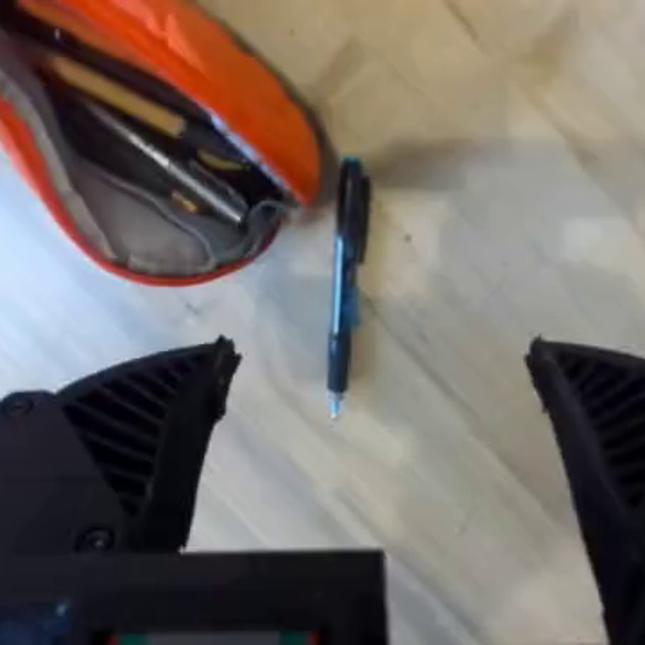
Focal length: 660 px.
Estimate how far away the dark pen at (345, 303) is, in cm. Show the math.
Physical size ≈ 14.7 cm
Edge pixels: (336, 418), (357, 159)
Apparent size = √((357 − 336)² + (418 − 159)²) = 260 px
Distance from the camera = focal length × physical size ÷ apparent size = 660 × 14.7 ÷ 260 = 37.3 cm
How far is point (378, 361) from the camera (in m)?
0.373
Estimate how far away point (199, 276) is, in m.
0.305
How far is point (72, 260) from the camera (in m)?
0.369
